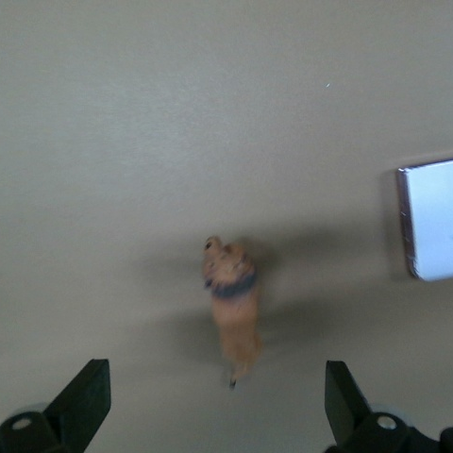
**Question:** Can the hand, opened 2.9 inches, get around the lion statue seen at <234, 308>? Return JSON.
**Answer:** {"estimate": true}

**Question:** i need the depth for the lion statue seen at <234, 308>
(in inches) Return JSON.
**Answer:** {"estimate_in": 9.0}

